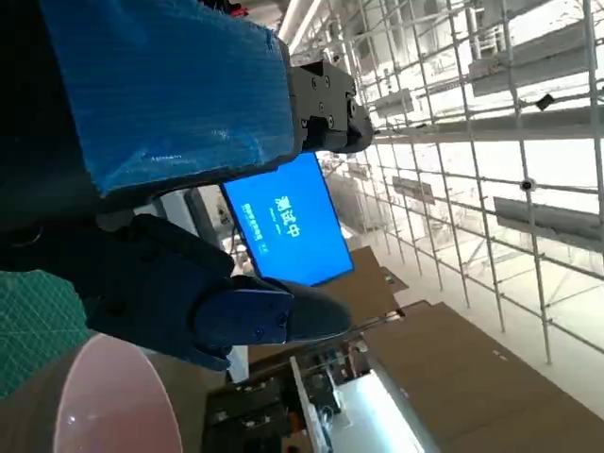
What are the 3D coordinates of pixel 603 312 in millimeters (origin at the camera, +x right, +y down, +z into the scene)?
(2306, 639, 2792)

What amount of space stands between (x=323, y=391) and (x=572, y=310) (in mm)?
2165

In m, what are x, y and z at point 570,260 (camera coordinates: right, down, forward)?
(2.158, 0.249, 2.933)

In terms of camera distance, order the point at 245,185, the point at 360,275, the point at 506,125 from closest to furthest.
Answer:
the point at 245,185, the point at 506,125, the point at 360,275

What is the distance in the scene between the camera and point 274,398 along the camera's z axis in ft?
9.896

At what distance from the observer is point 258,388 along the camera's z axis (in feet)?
10.469

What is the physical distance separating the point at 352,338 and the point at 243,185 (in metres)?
2.776

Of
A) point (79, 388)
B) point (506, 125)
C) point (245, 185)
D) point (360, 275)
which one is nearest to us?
point (79, 388)

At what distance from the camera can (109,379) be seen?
1.022 ft

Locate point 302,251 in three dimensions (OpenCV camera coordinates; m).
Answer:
(0.006, 0.083, 1.370)

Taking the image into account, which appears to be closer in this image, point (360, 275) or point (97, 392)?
point (97, 392)

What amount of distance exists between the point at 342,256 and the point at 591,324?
8.814ft

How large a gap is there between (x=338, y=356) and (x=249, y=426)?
42.78 inches

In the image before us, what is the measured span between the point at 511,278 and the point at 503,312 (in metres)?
0.341

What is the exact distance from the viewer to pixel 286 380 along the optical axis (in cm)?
320.2

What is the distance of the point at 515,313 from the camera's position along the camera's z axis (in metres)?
3.478

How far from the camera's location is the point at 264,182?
1.298 meters

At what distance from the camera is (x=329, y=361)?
3492mm

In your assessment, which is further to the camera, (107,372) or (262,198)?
(262,198)

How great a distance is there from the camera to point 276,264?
1361 millimetres

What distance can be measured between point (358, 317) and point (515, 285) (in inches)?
60.12

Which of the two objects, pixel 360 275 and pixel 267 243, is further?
pixel 360 275

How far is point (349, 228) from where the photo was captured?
18.534 feet
